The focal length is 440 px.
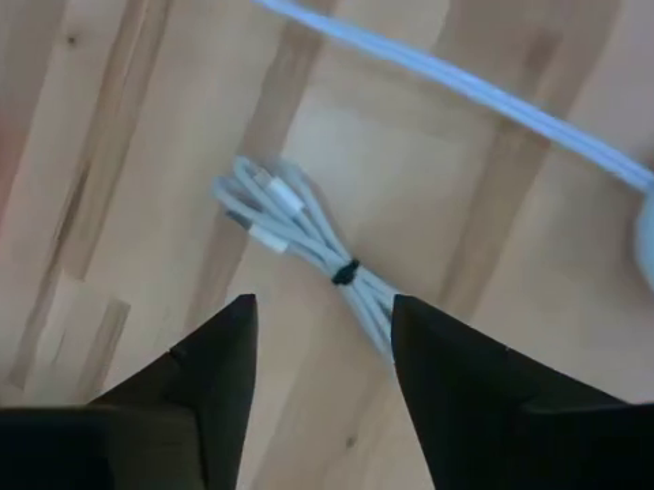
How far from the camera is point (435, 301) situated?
7.43 inches

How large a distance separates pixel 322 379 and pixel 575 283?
110 millimetres

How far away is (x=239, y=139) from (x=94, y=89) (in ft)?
0.259

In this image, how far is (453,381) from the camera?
78 mm

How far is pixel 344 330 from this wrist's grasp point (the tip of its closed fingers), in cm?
8.7

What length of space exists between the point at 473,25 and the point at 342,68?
2.13 inches

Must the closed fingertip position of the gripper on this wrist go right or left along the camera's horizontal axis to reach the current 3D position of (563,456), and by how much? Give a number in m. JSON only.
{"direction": "right", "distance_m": 0.026}

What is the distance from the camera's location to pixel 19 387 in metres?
0.218

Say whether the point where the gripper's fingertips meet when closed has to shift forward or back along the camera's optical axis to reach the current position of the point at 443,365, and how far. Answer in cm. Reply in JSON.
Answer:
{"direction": "back", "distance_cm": 2.9}

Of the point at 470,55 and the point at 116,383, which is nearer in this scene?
the point at 470,55

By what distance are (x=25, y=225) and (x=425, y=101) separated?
20.3cm

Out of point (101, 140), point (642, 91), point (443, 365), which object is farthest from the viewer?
point (101, 140)

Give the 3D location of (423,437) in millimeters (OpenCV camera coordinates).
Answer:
(19, 39, 91)

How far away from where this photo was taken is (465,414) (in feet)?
0.244

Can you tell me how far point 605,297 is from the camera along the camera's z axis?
180 millimetres

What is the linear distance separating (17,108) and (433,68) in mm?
203

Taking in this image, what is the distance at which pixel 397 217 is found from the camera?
0.621ft

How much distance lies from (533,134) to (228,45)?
0.134m

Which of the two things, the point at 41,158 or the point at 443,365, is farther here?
the point at 41,158

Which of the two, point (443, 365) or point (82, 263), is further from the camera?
point (82, 263)

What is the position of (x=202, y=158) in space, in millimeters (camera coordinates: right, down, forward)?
(-58, -40, 200)

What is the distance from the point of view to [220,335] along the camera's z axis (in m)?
0.080

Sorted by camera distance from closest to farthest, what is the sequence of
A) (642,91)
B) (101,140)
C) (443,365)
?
(443,365) < (642,91) < (101,140)

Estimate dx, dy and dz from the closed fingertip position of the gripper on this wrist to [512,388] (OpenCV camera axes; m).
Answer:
(0.025, 0.002, -0.044)

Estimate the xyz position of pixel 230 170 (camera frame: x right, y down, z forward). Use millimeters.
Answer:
(-44, -33, 197)

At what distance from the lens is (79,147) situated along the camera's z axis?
0.681 feet

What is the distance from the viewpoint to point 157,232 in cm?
20.4
